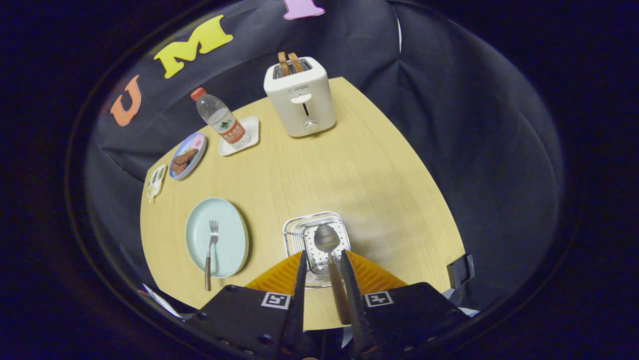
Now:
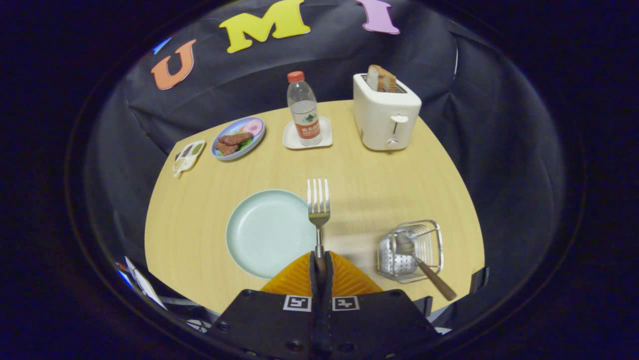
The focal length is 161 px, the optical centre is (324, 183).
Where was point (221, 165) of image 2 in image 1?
[178, 184]
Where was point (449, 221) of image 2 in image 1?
[400, 201]
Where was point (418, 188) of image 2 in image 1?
[351, 168]
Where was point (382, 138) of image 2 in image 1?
[297, 123]
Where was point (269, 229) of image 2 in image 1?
[215, 235]
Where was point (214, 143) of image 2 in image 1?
[171, 165]
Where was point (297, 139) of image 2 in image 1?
[229, 145]
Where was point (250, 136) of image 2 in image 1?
[195, 151]
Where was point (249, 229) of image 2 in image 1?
[203, 237]
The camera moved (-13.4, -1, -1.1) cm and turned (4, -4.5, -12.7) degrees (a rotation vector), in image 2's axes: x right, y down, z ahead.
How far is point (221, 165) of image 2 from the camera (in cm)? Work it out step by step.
Same point in image 1: (178, 184)
Lens distortion: too large to triangulate
Depth by eye: about 42.7 cm
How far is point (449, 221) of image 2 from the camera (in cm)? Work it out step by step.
Same point in image 1: (400, 201)
Lens distortion: too large to triangulate
Depth by eye: about 26.6 cm
